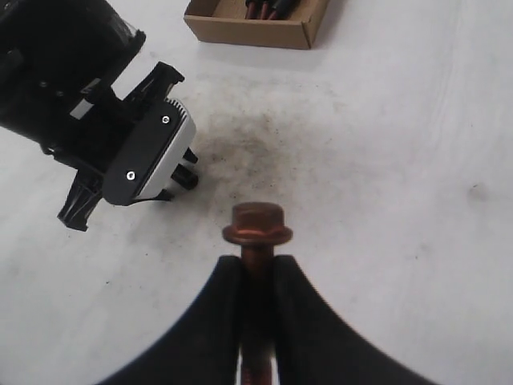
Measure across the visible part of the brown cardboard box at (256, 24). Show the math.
Physical span ≈ 15.6 cm
Endpoints: (187, 24), (320, 24)
Span in the image = 320 - 187 = 133 px
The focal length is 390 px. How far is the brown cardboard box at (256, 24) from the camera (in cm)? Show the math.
Distance = focal length × physical span / span in the image = 390 × 15.6 / 133 = 45.7 cm
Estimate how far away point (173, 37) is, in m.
0.516
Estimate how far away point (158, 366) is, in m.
0.064
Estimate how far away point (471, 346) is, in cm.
28.1
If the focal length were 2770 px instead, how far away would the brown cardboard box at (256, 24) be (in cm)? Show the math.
Distance = focal length × physical span / span in the image = 2770 × 15.6 / 133 = 324.9 cm
